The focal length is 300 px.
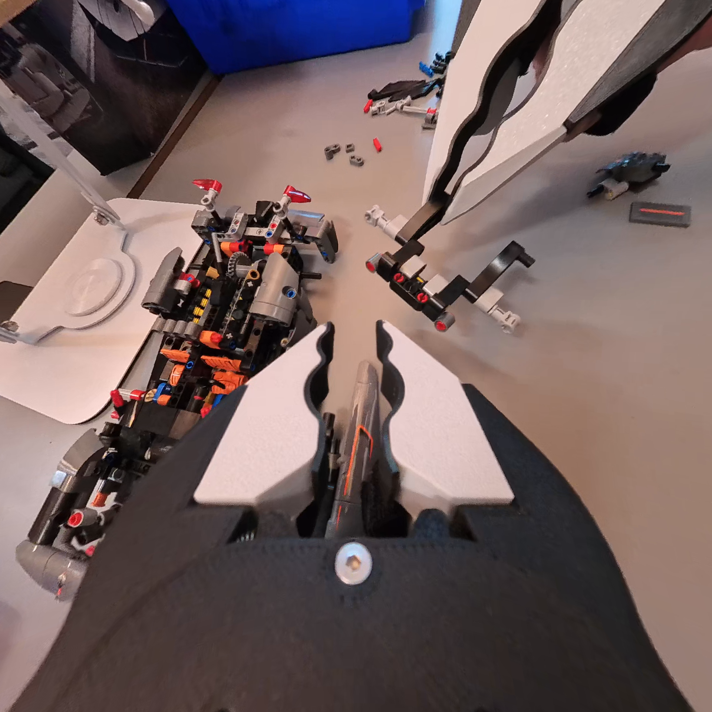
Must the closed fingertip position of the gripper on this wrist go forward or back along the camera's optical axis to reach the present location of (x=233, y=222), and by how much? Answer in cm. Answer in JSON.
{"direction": "forward", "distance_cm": 8.5}

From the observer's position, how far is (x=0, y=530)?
0.213 meters

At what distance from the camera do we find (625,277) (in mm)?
192

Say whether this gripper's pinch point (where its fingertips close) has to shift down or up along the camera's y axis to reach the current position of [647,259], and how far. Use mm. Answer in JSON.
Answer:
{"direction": "up", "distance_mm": 47}

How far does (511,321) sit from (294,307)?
0.414 feet

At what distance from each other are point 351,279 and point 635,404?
194mm

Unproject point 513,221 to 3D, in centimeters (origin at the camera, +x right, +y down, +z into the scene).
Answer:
(11.9, -10.1, 22.5)

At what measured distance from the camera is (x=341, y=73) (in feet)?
1.139

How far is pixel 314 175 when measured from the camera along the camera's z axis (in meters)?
0.290

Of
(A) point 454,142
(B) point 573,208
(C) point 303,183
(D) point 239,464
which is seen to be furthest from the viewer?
(C) point 303,183

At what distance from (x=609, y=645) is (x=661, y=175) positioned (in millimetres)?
303

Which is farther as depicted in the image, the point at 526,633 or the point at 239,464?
the point at 239,464

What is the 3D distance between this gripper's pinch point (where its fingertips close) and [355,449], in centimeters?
7.2

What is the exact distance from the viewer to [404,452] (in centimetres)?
7.2

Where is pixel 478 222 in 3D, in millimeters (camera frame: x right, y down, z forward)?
(95, -103, 231)

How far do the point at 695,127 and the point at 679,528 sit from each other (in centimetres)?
28.4

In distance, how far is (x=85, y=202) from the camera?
1.158 ft

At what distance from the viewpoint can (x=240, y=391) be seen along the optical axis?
3.60 inches

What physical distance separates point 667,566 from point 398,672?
18.0cm

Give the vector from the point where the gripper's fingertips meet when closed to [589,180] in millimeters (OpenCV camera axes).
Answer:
(176, -117, 74)

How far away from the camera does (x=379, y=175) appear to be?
0.273 meters

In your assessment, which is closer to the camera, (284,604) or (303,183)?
(284,604)

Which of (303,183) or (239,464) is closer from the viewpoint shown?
(239,464)

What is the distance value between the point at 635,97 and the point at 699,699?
256 millimetres

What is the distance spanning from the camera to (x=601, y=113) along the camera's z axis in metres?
0.137

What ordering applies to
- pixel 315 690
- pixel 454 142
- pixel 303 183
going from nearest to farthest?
1. pixel 315 690
2. pixel 454 142
3. pixel 303 183

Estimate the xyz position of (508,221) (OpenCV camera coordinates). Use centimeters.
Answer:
(11.5, -10.2, 22.6)
